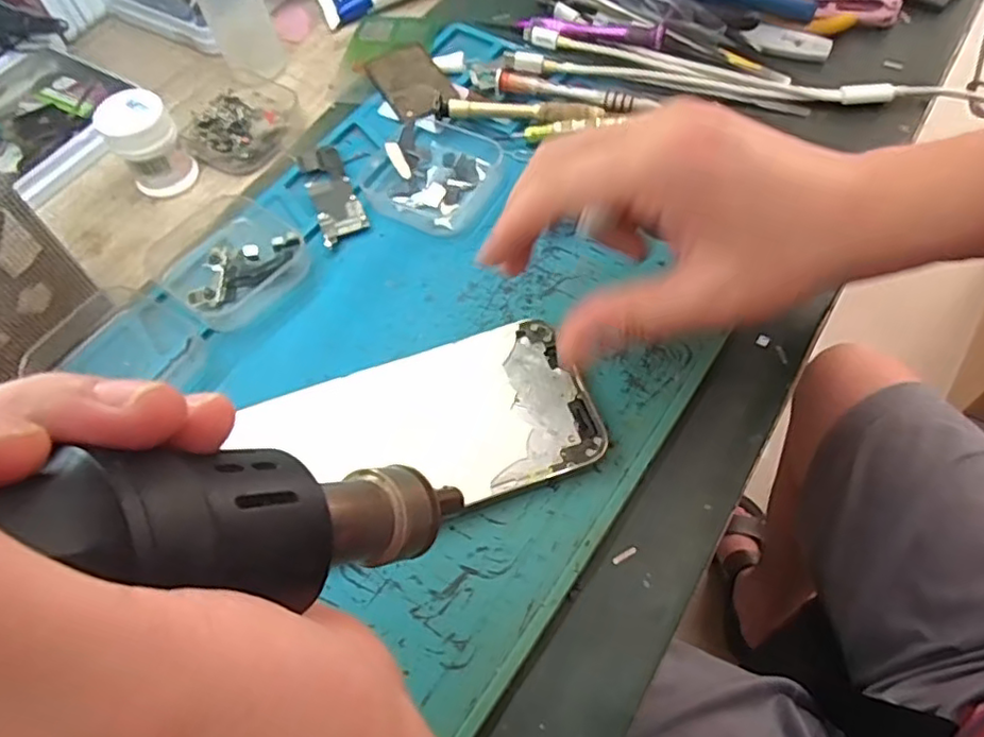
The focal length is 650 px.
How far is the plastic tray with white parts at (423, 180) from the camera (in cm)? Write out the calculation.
Edge pixels: (361, 183), (502, 182)
Real size ≈ 7.5 cm
Apparent size = √((502 − 361)² + (183 − 182)²) = 141 px
Distance = focal length × real size ÷ apparent size = 650 × 7.5 ÷ 141 = 34.6 cm
